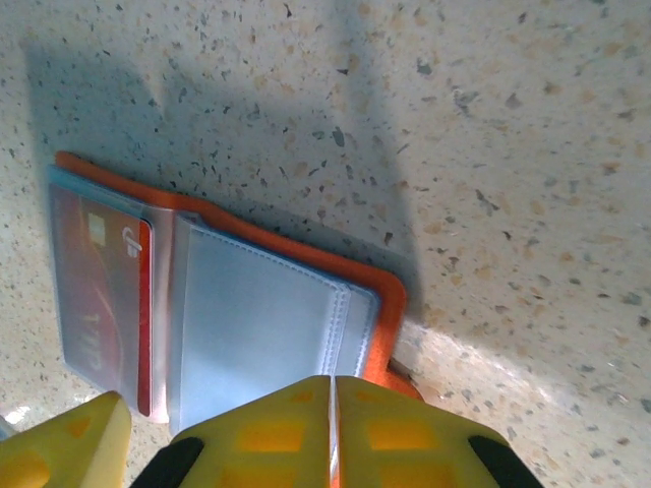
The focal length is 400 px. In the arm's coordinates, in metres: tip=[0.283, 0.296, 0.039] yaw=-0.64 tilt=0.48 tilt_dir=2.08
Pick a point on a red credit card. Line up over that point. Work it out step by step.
Red credit card: pixel (103, 243)
Spot straight below the gripper: (360, 358)
Offset right in the image ≈ -0.099 m
Offset up in the image ≈ 0.024 m
Image right, in the arm's axes = (cos(yaw), sin(yaw)) = (cos(-0.64), sin(-0.64)) = (0.802, -0.597)
Image up, in the arm's axes = (-sin(yaw), cos(yaw)) = (0.597, 0.802)
Move = offset right · image right + offset up · image up = -0.099 · (0.802, -0.597) + 0.024 · (0.597, 0.802) = (-0.065, 0.078) m
Goal = tip + move = (0.283, 0.296) + (-0.065, 0.078) = (0.218, 0.374) m
Length of the move = √((-0.065)² + 0.078²) = 0.102 m
Lined up before the move (within 0.02 m)? 0.102 ≥ 0.02, so no
